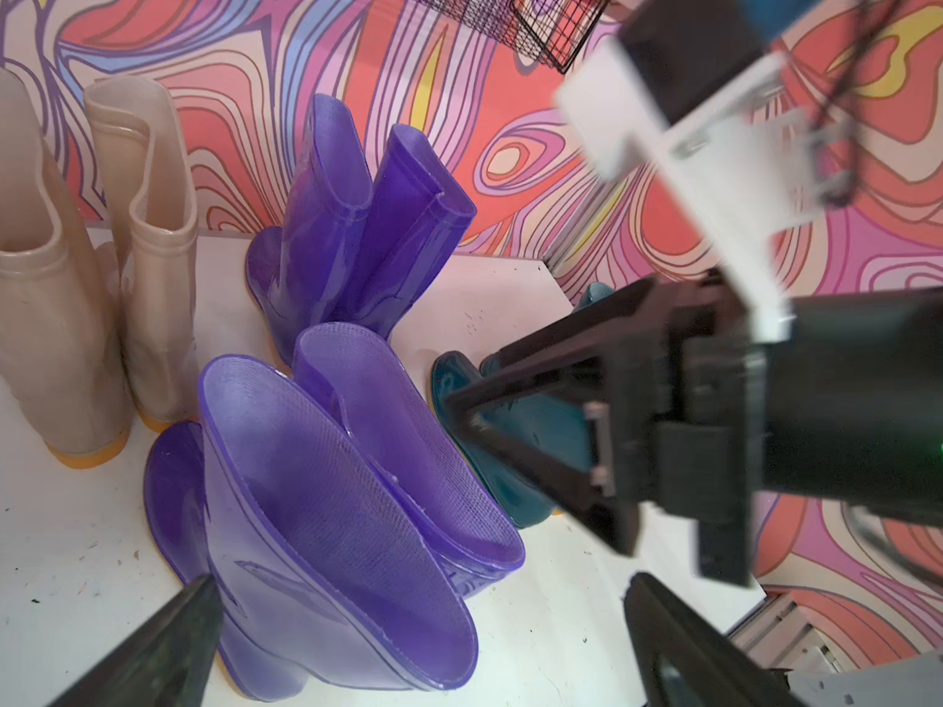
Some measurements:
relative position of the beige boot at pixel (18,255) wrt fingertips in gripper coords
189 mm to the left, then 43 mm up, then 132 mm forward
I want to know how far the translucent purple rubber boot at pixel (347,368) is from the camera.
~249 mm
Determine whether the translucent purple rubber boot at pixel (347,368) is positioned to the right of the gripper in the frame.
No
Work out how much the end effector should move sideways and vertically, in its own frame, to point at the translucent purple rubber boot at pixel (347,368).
44 mm to the left, then 27 mm down
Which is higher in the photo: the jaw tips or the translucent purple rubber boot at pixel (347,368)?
The translucent purple rubber boot at pixel (347,368)
